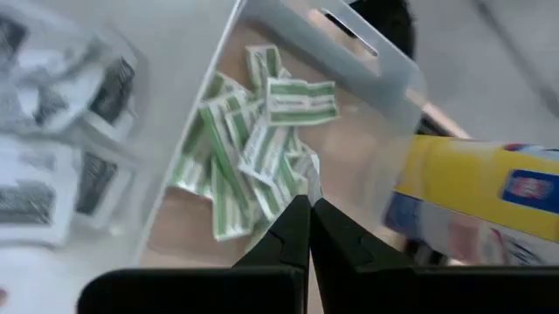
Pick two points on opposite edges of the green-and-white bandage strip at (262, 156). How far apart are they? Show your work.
Real span: about 4.0 cm
Edges: (253, 177), (275, 127)
Span in pixels = sqrt((275 - 253)^2 + (177 - 127)^2) = 55 px
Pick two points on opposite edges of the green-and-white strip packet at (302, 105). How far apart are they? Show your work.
Real span: about 3.4 cm
Edges: (302, 80), (302, 125)
Span in pixels = 125 - 80 = 45 px
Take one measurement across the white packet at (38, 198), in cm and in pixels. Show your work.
Real span: about 5.5 cm
Edges: (36, 241), (41, 140)
Span in pixels = sqrt((41 - 36)^2 + (241 - 140)^2) = 101 px
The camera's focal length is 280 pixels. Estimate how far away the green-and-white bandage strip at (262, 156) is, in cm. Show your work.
Distance = focal length * real span / span in pixels = 280 * 4.0 / 55 = 20.4 cm
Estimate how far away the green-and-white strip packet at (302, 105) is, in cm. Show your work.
Distance = focal length * real span / span in pixels = 280 * 3.4 / 45 = 21.2 cm
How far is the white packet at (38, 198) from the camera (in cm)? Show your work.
Distance = focal length * real span / span in pixels = 280 * 5.5 / 101 = 15.2 cm
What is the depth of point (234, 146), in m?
0.197
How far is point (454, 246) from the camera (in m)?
0.223
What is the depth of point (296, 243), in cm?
6.7
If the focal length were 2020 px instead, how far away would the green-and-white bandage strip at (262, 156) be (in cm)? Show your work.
Distance = focal length * real span / span in pixels = 2020 * 4.0 / 55 = 146.9 cm
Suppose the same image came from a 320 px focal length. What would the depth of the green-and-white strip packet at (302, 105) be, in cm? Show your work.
Distance = focal length * real span / span in pixels = 320 * 3.4 / 45 = 24.2 cm
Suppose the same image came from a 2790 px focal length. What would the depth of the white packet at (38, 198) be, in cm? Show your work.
Distance = focal length * real span / span in pixels = 2790 * 5.5 / 101 = 151.9 cm
